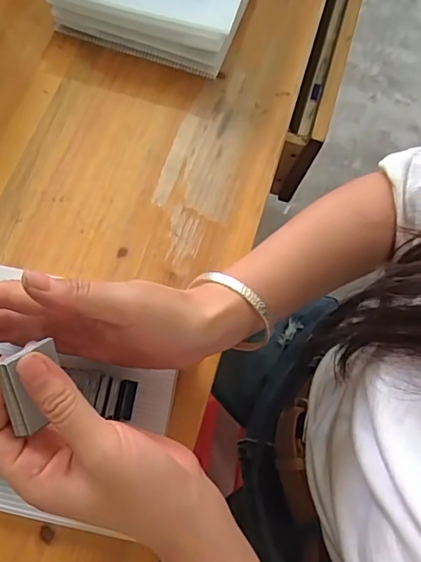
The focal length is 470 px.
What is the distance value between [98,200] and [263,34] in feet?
0.789

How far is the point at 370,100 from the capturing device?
1.431m

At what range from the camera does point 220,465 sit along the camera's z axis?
1.101 metres

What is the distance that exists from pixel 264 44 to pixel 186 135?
0.130 metres

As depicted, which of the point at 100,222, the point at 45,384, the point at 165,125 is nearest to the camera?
the point at 45,384

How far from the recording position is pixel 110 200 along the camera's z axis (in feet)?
1.267

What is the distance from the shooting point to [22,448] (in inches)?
8.69

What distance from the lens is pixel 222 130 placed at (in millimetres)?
430

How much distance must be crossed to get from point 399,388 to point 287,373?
24.9 cm

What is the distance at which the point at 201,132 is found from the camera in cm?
42.5

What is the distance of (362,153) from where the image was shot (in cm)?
138.2

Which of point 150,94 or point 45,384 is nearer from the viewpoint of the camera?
point 45,384

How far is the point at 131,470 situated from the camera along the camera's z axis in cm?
21.0

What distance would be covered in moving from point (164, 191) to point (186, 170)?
28 mm

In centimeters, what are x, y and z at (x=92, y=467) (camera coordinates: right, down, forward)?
(-5.6, 8.7, 20.9)

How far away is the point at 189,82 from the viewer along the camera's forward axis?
1.456 feet

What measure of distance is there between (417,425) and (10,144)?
363 mm

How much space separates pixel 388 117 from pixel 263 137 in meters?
1.152

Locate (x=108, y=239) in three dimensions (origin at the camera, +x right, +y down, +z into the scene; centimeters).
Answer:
(-8.4, -3.3, 37.1)

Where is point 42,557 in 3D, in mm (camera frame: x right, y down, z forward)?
(-107, 175, 277)

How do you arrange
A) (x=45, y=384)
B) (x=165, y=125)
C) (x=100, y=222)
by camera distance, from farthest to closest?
1. (x=165, y=125)
2. (x=100, y=222)
3. (x=45, y=384)

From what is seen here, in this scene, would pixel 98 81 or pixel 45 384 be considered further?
pixel 98 81

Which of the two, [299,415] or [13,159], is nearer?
[13,159]
